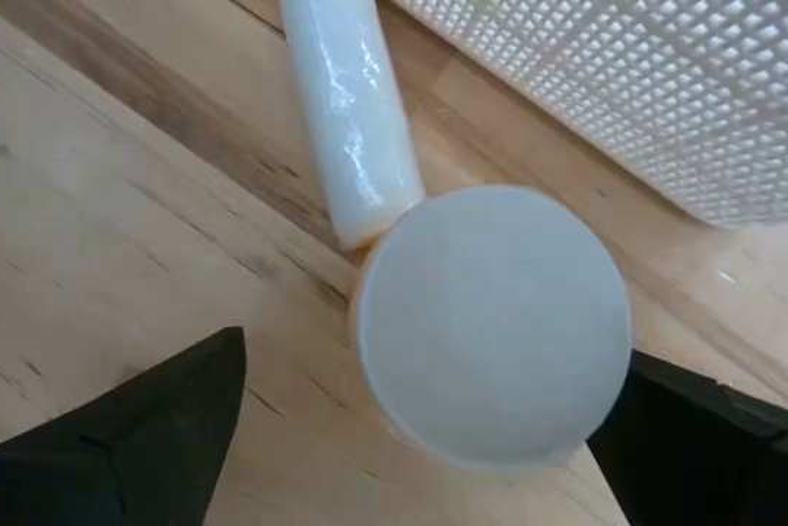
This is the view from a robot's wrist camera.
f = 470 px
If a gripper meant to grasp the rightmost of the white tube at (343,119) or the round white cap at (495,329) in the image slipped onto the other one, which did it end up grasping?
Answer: the white tube
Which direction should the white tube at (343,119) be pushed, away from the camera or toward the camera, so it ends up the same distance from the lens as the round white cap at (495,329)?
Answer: toward the camera
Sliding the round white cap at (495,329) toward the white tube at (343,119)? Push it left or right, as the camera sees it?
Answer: left
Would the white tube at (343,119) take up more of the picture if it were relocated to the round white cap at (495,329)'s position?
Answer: yes
